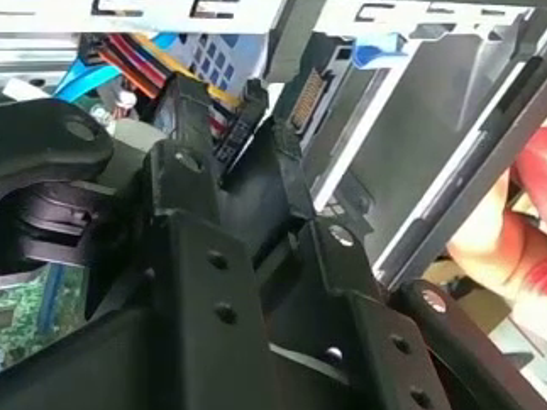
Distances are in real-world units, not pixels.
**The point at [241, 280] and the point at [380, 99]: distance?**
14.5cm.

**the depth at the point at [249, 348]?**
8.2cm.

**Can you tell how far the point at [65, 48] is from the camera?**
33.2cm.

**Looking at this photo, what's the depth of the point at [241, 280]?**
9.3cm.

